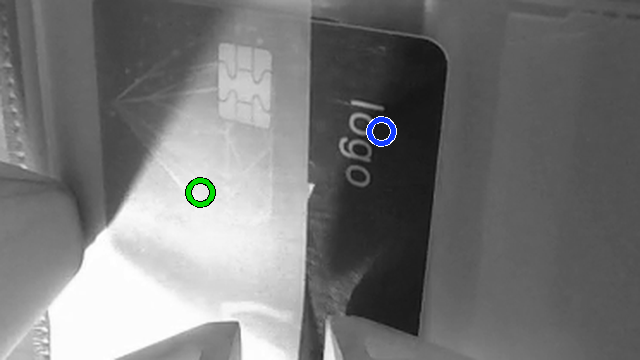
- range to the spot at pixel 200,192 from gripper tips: 1 inch.
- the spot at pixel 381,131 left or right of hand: Right.
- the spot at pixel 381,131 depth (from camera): 3 inches.
